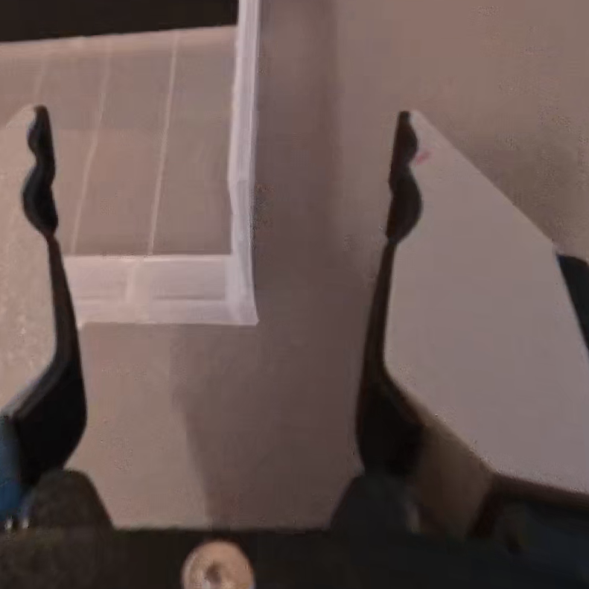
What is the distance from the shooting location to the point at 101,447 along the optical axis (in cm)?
22.3

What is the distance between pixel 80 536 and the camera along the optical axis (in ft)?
0.186

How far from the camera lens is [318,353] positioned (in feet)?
0.750

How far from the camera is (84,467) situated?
0.727 ft

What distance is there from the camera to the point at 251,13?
0.553 ft

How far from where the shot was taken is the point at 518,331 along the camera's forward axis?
83 millimetres

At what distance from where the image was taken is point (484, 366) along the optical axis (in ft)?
0.260
